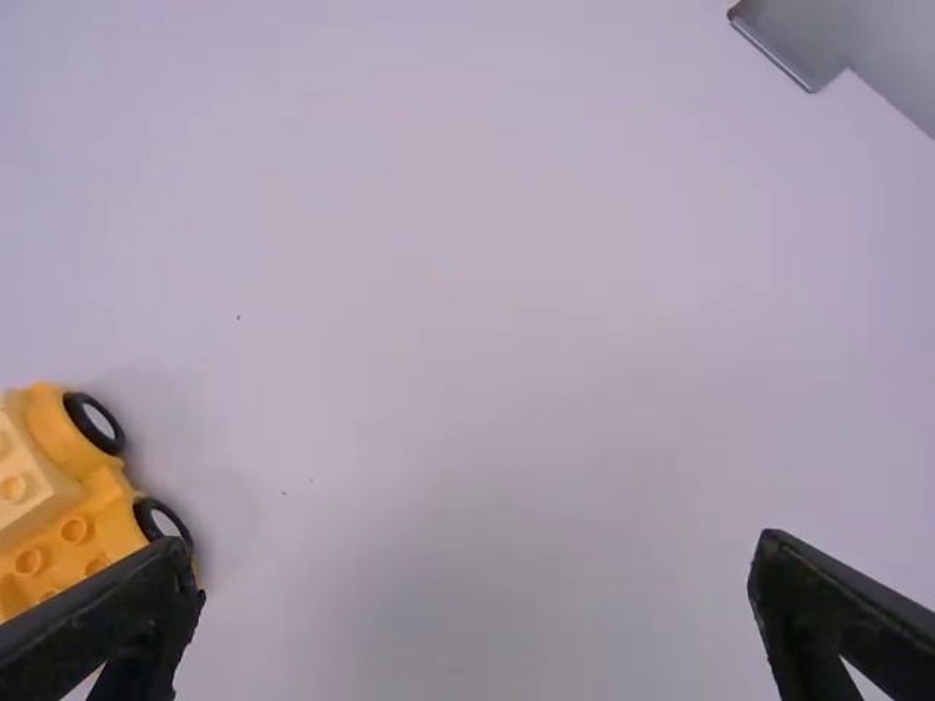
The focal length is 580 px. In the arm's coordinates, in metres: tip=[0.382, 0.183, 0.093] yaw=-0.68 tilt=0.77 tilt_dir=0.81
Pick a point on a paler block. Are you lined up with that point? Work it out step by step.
Paler block: pixel (28, 484)
Where the gripper would land, going straight down: (447, 553)
Error right in the image: about -0.129 m
Error up in the image: about 0.020 m
Image right, in the arm's axes = (cos(yaw), sin(yaw)) = (cos(-0.68), sin(-0.68)) = (0.778, -0.629)
Image up, in the arm's axes = (-sin(yaw), cos(yaw)) = (0.629, 0.778)
Move = error right * image right + error up * image up = -0.129 * (0.778, -0.629) + 0.020 * (0.629, 0.778) = (-0.088, 0.097) m
Target = tip + move = (0.382, 0.183) + (-0.088, 0.097) = (0.294, 0.280) m
Distance to move = sqrt((-0.088)^2 + 0.097^2) = 0.131 m
Lined up (within 0.02 m)? 0.131 >= 0.02, so no
